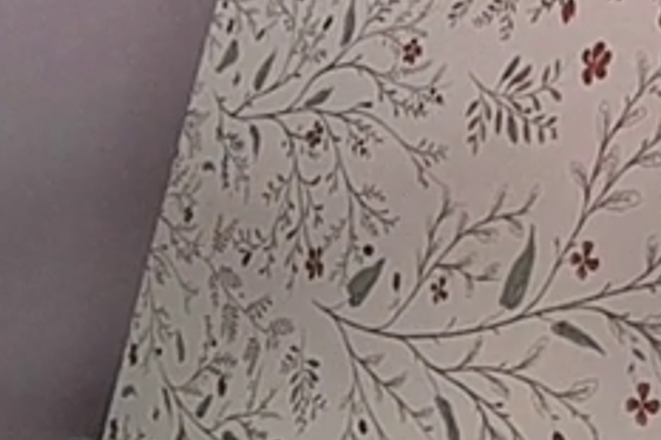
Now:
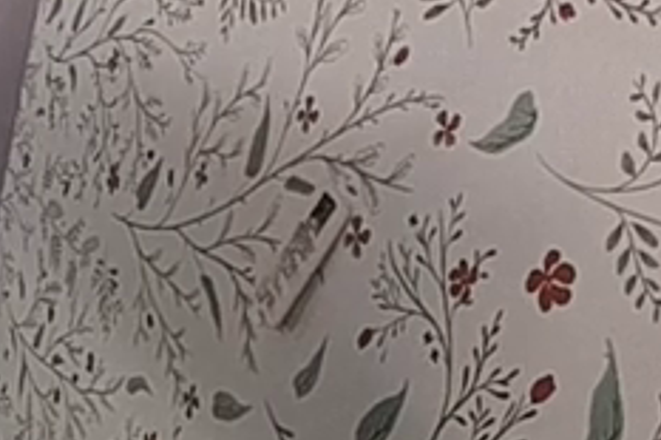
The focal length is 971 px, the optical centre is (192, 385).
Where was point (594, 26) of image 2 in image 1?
out of view
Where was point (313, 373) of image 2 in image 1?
out of view
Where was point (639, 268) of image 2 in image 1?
out of view
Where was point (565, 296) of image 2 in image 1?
out of view
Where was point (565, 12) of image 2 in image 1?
out of view
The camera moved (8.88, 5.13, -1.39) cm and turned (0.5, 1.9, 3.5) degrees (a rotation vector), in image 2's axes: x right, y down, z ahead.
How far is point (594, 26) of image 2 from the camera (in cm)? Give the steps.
Same point in image 1: out of view, so can't triangulate
Depth: about 23.6 cm
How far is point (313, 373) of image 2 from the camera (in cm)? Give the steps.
Same point in image 1: out of view, so can't triangulate
Depth: about 35.0 cm
